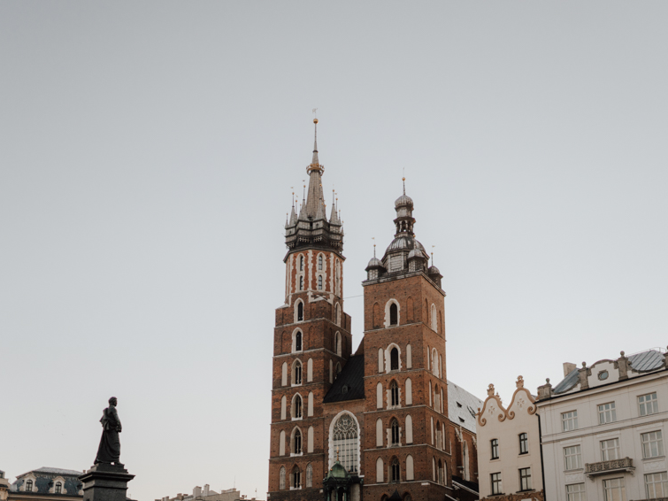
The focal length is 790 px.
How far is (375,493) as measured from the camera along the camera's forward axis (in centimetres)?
6047

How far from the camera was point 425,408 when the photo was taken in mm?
60776

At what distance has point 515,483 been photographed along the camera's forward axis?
48298 mm

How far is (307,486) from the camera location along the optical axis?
2522 inches

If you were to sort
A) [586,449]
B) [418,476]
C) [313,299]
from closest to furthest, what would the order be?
1. [586,449]
2. [418,476]
3. [313,299]

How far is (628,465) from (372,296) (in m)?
29.0

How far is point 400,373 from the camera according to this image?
2466 inches

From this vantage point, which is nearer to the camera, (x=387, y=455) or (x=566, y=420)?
(x=566, y=420)

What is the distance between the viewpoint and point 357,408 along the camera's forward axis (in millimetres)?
64451

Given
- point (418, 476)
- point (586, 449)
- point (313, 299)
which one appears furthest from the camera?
point (313, 299)

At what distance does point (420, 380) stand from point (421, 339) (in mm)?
3246

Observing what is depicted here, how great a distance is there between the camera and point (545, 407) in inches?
1858

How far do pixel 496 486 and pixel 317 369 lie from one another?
71.9ft

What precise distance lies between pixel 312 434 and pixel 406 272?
15.4m

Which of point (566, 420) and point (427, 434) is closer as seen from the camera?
point (566, 420)

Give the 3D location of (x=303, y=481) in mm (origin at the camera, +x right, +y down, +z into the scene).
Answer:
(-2504, 18687, 64461)

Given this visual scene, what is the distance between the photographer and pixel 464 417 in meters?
74.3

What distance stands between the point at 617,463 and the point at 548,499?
5.48 metres

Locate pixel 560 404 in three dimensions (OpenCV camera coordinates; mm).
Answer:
(13323, 9035, 46430)

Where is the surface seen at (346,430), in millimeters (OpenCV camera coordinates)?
(1009, 14600, 64357)

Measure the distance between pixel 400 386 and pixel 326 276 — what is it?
14276 mm

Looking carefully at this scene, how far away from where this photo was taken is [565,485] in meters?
44.6

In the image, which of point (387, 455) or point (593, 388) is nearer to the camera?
point (593, 388)
